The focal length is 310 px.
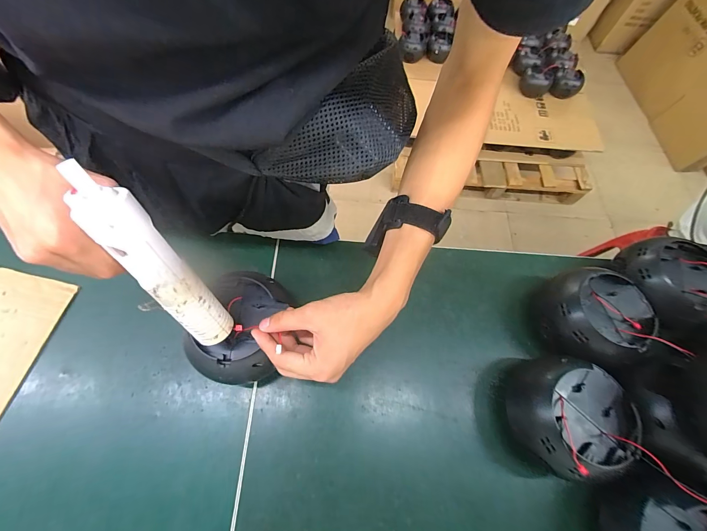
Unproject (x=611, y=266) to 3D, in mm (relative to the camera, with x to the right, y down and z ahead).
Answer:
(371, 2, 452)

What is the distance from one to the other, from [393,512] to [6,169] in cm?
48.2

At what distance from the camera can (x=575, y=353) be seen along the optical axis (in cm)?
38.3

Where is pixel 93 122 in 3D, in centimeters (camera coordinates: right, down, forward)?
(-22.8, -12.6, 27.7)

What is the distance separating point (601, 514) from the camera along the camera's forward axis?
0.345m

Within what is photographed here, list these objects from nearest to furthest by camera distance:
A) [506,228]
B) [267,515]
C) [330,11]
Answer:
[330,11], [267,515], [506,228]

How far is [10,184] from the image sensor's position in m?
0.233

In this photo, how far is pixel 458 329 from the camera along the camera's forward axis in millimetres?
456

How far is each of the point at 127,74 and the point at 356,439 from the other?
413mm

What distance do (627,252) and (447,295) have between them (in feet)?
0.883

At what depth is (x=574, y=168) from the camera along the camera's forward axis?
1436 mm

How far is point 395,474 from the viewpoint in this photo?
37.6cm

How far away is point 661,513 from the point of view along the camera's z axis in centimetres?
31.6

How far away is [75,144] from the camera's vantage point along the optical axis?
318 mm

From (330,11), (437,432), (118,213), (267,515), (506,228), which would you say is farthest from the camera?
(506,228)

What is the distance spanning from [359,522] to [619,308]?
412mm

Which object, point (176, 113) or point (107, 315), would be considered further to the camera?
point (107, 315)

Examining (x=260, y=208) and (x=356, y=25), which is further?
(x=260, y=208)

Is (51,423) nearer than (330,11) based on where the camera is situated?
No

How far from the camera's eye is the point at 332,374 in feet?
0.933

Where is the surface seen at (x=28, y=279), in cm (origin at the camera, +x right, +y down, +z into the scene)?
(-44.7, 1.9, 43.3)

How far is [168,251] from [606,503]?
1.662 feet

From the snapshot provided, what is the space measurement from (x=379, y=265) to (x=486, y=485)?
0.995ft
